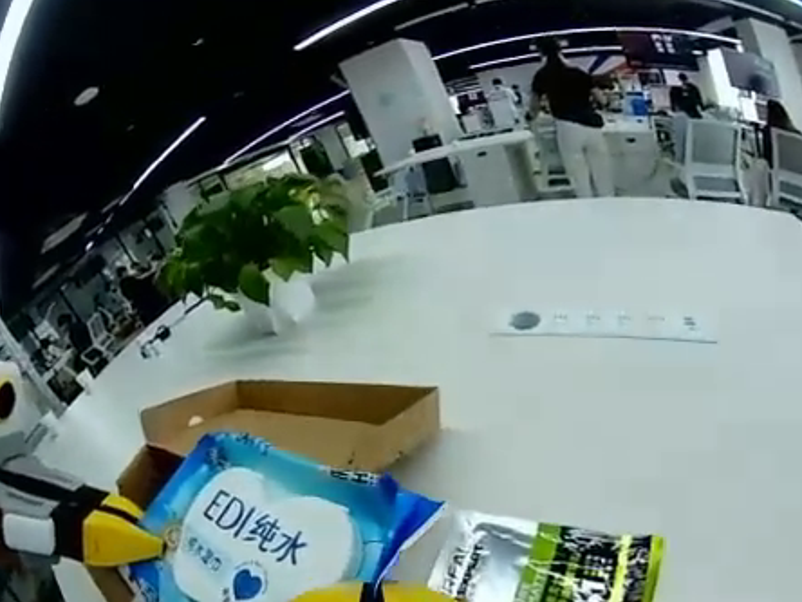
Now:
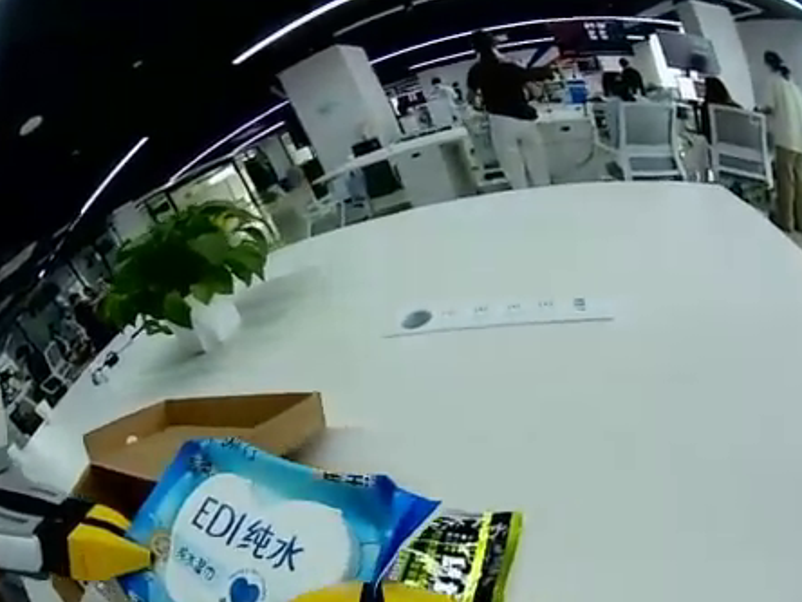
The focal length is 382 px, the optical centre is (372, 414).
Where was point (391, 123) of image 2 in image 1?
[452, 121]
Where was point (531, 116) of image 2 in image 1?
[598, 124]
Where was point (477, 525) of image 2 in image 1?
[612, 547]
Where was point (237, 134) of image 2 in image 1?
[295, 121]
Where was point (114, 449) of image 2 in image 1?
[174, 429]
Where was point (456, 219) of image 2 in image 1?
[543, 221]
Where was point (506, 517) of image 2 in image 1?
[641, 540]
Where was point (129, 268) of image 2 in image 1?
[202, 234]
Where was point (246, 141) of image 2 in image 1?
[304, 129]
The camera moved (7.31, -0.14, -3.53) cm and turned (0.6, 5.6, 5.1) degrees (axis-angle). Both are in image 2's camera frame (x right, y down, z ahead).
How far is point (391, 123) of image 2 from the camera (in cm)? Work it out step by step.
Match in image 1: (452, 121)
Lens distortion: too large to triangulate
Estimated depth ≈ 434.5 cm
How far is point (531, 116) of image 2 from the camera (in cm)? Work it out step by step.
Match in image 1: (598, 124)
Lens distortion: too large to triangulate
Estimated depth ≈ 173.4 cm
